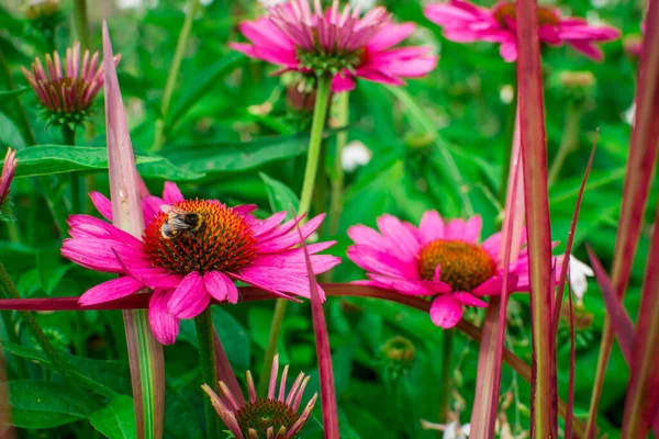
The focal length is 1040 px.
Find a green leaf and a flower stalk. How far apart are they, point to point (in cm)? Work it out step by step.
Green leaf: at (236, 154), depth ≈ 49.1 cm
Flower stalk: at (304, 206), depth ≈ 42.4 cm
Gap across the image ≈ 4.2 cm
Depth gap = 49.1 − 42.4 = 6.7 cm
Total distance = √(gap across the image² + depth gap²) = √(4.2² + 6.7²) = 7.9 cm
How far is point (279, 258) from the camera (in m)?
0.382
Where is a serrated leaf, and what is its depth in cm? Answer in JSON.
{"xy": [65, 159], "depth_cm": 35.7}
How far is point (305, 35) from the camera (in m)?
0.454
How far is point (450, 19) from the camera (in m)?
0.571
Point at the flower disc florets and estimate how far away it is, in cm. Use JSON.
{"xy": [202, 241], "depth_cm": 36.9}
